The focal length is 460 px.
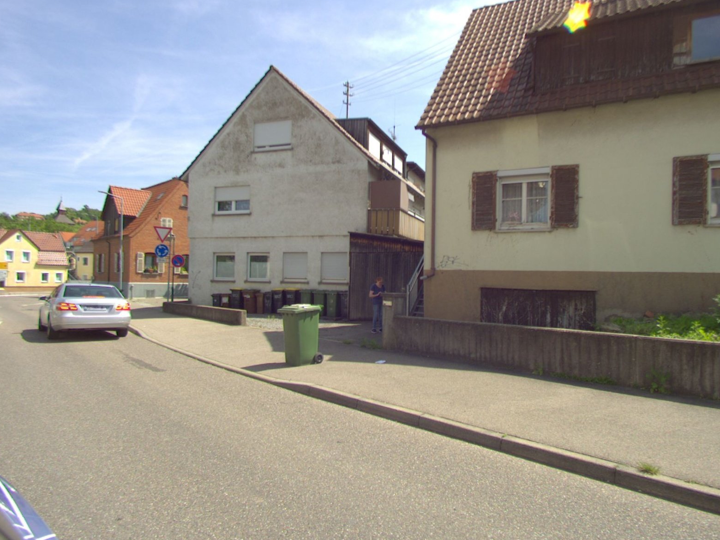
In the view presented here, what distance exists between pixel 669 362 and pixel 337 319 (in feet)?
45.9

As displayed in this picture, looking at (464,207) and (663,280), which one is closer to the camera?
(663,280)

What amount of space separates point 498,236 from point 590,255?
1971 mm

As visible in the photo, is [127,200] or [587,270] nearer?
[587,270]

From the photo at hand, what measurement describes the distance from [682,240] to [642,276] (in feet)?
3.21

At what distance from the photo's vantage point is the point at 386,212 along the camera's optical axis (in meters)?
18.8

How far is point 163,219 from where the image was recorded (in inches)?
1455

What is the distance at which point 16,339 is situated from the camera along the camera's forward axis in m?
14.1

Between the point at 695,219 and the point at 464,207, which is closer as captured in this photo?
the point at 695,219

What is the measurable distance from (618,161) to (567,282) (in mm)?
2643

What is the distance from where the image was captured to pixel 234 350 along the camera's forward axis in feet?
37.0

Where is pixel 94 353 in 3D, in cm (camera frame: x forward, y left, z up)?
(1099, 620, -190)

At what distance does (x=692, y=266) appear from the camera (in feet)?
28.7

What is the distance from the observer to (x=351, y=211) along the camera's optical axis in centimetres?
1925

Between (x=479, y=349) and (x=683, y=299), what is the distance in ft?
14.4

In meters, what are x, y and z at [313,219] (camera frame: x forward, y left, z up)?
(19.90, 1.97, 2.10)

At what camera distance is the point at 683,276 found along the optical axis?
882cm

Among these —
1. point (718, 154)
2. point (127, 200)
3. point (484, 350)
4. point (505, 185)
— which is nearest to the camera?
point (484, 350)

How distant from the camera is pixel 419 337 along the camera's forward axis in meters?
9.04

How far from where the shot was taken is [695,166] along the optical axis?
8.70 metres

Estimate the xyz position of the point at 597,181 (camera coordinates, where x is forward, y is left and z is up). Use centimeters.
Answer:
(960, -503, 183)

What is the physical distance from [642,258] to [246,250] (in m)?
16.3

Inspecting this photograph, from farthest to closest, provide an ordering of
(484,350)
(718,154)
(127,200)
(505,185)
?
(127,200) → (505,185) → (718,154) → (484,350)
